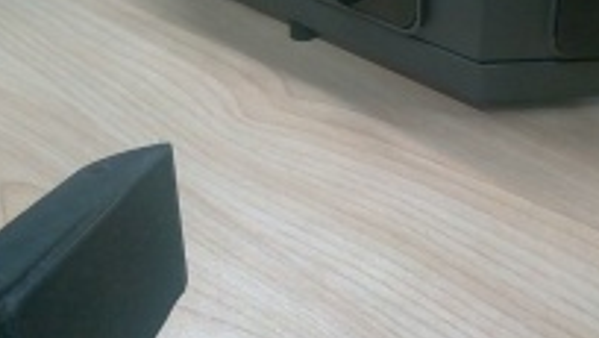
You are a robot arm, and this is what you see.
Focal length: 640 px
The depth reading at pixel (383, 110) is 13.3 inches.
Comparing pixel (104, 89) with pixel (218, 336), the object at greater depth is pixel (104, 89).
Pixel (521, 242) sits 10.1 inches from the camera.
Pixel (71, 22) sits 17.6 inches from the camera.
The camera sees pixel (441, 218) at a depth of 10.7 inches.
